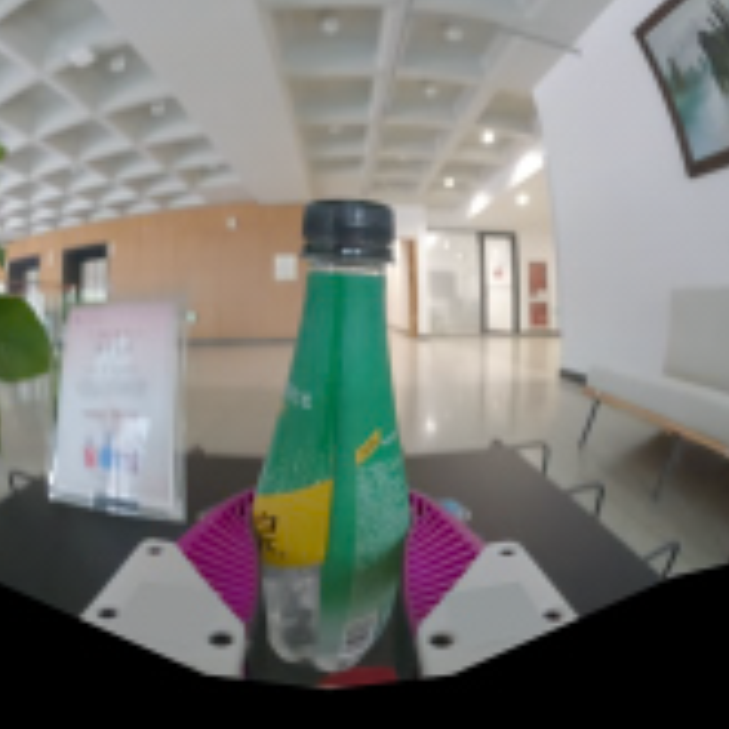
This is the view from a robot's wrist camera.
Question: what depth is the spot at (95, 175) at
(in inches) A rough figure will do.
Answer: 178 inches

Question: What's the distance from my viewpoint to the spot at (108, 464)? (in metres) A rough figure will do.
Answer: 0.46 metres

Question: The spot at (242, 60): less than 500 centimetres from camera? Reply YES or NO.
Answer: YES

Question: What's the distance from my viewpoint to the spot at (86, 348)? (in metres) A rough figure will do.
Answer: 0.49 metres

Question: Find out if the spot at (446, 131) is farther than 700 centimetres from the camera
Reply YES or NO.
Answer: NO

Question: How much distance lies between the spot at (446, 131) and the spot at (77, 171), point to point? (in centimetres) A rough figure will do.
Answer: 573 centimetres

